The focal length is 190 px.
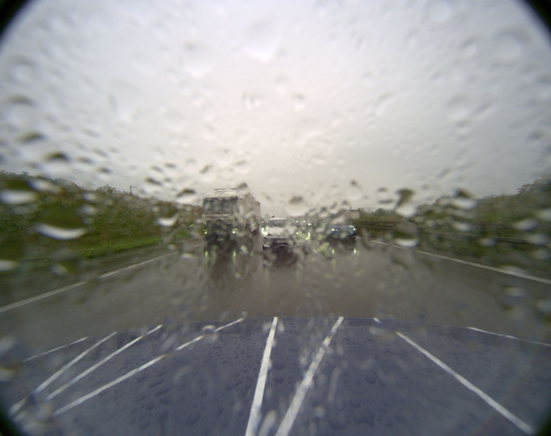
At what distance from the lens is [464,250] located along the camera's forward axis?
6.99 meters

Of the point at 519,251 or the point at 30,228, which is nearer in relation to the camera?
the point at 519,251

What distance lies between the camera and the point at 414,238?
1024cm

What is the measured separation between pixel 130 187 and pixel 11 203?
39282 millimetres

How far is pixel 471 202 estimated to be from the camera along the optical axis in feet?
126

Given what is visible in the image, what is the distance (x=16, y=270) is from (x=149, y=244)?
262 inches

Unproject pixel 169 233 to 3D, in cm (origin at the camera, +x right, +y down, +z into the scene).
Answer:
(-1183, 149, 2141)

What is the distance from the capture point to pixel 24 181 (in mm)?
13561

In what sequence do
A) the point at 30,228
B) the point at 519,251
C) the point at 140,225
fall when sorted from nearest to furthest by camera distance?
the point at 519,251
the point at 30,228
the point at 140,225

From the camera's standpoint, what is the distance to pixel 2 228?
963cm

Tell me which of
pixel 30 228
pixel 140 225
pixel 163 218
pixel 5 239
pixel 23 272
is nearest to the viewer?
pixel 23 272

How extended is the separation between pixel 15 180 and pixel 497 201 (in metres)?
59.6

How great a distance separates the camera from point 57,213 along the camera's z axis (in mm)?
12095

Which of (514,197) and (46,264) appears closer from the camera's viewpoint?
(46,264)

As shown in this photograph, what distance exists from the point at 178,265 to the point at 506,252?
11.1 m

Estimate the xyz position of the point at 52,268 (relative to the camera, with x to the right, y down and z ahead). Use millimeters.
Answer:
(-8693, 1856, 7497)

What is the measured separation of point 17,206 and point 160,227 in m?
10.0

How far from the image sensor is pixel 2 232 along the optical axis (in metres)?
9.44

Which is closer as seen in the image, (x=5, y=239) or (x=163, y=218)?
(x=5, y=239)

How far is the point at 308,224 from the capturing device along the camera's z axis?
85.4ft

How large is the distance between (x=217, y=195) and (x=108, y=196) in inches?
603

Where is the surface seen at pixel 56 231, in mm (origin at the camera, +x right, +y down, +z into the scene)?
(-12695, 670, 11158)

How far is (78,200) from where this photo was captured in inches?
604
